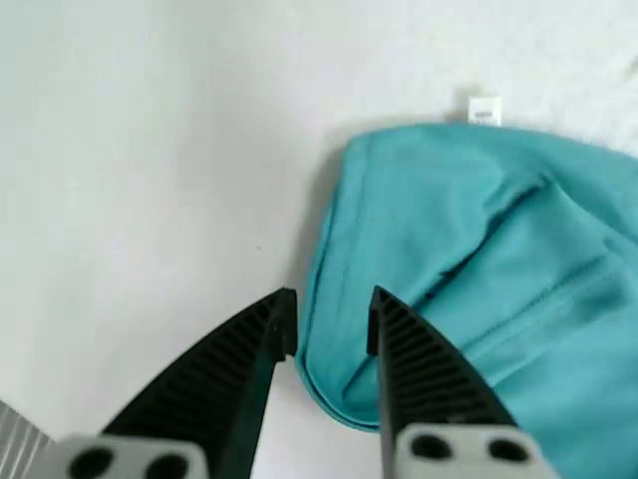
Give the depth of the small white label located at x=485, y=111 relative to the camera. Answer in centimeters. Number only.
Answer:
20.8
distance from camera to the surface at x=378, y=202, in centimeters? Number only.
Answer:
21.0
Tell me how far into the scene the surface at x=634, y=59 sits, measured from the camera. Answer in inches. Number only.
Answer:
7.6
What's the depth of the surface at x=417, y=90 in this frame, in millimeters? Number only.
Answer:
216
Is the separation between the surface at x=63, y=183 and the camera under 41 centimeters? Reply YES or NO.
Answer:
YES
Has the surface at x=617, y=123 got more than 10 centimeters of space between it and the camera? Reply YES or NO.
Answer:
YES
